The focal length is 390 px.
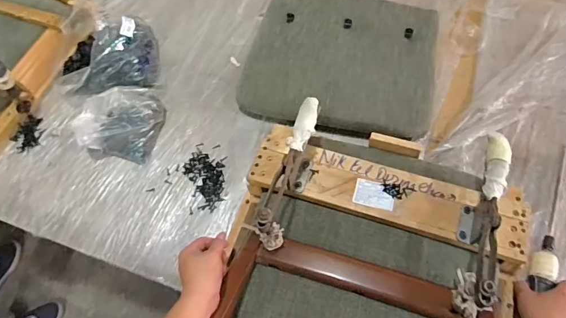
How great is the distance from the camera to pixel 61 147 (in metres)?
0.932

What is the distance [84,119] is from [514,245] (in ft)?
2.826

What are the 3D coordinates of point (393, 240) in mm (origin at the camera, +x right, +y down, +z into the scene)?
(193, 141, 680)

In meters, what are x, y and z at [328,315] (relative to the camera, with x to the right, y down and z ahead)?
(0.076, 0.257, 0.652)

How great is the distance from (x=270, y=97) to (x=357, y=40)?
0.862 feet

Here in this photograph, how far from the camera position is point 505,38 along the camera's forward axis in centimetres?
95.0

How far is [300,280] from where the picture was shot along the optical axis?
0.675 m

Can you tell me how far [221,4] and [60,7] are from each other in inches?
16.77

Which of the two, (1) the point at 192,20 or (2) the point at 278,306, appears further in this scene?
(1) the point at 192,20

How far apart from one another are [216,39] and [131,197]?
1.502ft

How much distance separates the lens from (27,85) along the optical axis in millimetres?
964

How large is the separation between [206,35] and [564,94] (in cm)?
88.2

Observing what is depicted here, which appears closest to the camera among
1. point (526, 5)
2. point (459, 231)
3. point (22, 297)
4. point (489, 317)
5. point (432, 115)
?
point (489, 317)

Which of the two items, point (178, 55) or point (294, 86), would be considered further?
point (178, 55)

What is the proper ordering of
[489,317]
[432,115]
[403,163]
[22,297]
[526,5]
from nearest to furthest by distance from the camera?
[489,317], [403,163], [432,115], [526,5], [22,297]

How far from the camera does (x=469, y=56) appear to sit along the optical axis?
92.6cm

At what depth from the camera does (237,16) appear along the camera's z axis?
1.058 metres

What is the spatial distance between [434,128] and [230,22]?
1.960 feet

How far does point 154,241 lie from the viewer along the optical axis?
2.671ft

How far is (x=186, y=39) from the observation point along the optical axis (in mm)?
1033

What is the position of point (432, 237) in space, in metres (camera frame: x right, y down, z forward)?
(0.258, 0.136, 0.672)

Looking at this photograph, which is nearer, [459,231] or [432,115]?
[459,231]

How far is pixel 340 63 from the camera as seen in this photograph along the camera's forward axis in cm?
89.5
